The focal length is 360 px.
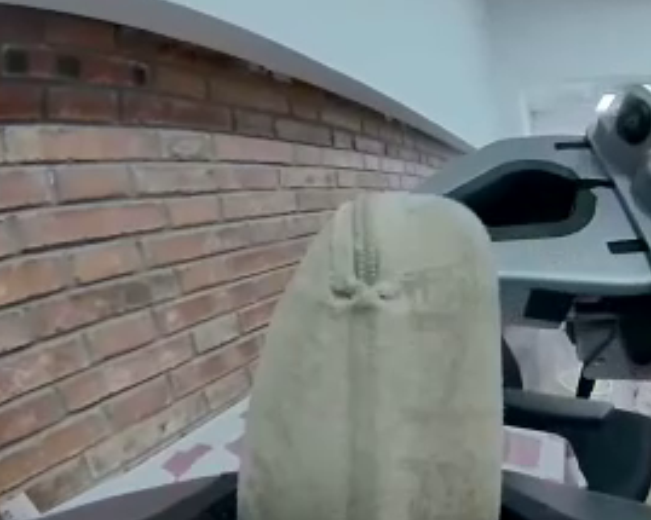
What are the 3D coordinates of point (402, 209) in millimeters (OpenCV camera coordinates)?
(20, -14, 95)

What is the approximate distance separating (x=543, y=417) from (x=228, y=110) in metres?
0.856

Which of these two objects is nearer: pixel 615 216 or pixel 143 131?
pixel 615 216

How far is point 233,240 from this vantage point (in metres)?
0.720

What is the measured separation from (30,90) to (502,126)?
316.6 centimetres

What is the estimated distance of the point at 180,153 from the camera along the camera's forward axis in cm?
61.5

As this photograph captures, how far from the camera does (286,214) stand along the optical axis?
2.805 feet

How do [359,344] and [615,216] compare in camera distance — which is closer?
[359,344]

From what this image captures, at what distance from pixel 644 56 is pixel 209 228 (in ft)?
11.216

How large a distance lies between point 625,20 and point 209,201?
3341 mm

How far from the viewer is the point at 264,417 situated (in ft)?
0.282

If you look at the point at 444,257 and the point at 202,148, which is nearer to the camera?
the point at 444,257

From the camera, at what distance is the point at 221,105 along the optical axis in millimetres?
687

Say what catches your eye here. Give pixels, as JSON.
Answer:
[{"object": "beige glasses case", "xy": [371, 397]}]

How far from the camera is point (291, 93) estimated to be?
862 millimetres

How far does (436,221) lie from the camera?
0.307ft

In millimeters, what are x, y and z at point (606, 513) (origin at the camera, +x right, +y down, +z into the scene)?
(62, 55, 56)

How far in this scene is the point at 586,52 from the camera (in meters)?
2.320
